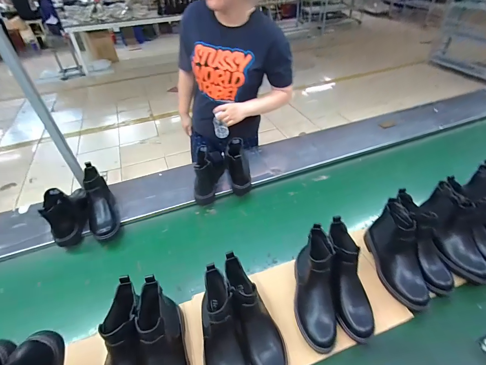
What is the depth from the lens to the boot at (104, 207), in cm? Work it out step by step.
Edges: (89, 162), (101, 242)
Actual size across the view ≈ 27.2 cm
Size in the image = √((101 − 89)² + (242 − 162)²) = 81 px
Focal length ≈ 260 px
Distance from the camera = focal length × actual size / size in the image = 260 × 27.2 / 81 = 87.3 cm
